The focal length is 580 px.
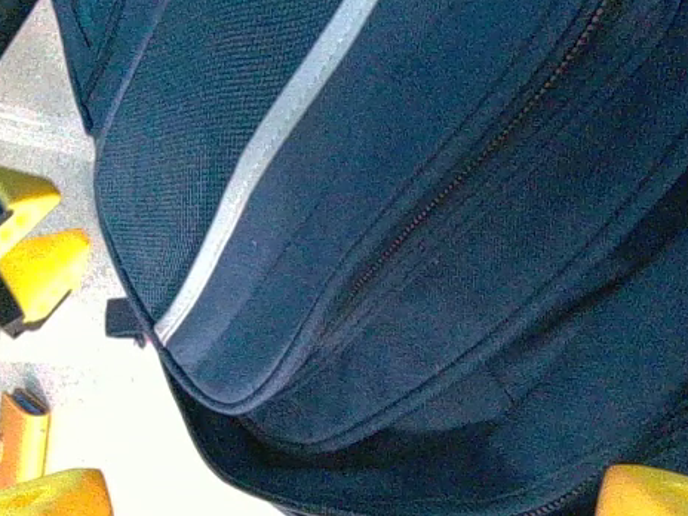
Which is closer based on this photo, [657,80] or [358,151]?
[657,80]

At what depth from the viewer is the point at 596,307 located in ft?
0.48

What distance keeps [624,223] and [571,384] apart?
0.140 ft

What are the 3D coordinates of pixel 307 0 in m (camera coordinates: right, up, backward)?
(-0.011, 0.080, -0.183)

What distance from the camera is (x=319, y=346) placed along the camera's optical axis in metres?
0.19

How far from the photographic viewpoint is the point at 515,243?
14.9 cm

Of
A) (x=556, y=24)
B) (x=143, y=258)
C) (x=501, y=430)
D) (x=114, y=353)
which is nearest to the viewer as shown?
(x=556, y=24)

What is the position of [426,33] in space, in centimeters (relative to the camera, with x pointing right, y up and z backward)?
(2.1, 5.7, -15.0)

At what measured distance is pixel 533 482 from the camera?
0.15m

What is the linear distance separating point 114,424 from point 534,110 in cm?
39.7

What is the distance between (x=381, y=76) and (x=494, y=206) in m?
0.05

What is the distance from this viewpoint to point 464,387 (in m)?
0.17

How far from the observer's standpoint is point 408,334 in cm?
17.4

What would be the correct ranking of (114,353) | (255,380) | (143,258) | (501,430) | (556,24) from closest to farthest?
(556,24)
(501,430)
(255,380)
(143,258)
(114,353)

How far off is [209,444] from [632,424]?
6.56 inches

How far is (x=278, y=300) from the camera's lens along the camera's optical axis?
195mm

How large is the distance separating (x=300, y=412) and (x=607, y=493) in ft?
0.45

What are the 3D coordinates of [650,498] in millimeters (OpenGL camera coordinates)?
(42, -33, -77)

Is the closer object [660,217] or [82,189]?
[660,217]

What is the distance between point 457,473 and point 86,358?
1.274ft

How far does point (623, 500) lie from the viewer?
84 millimetres

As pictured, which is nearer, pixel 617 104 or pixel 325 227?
pixel 617 104

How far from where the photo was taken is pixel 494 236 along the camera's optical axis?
0.15 m
